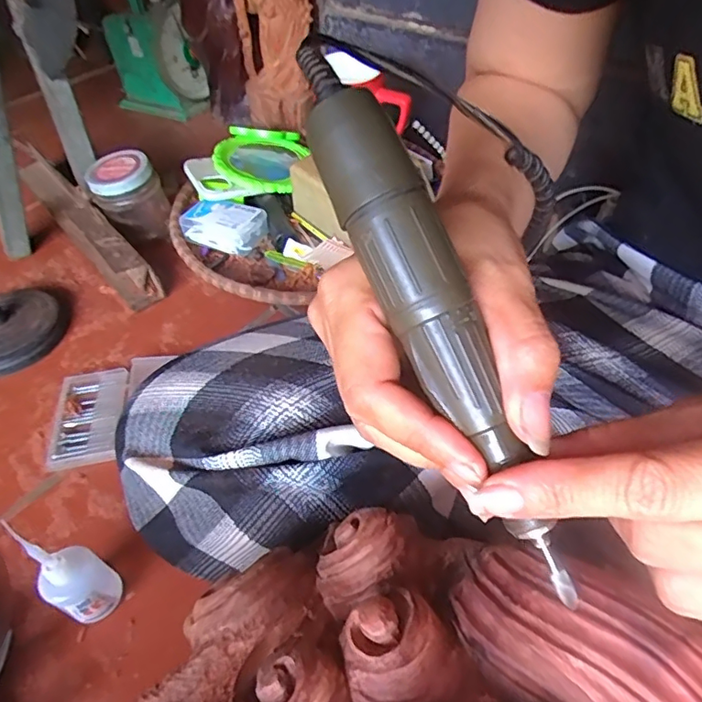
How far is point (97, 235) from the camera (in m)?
0.636
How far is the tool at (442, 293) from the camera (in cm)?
16.4
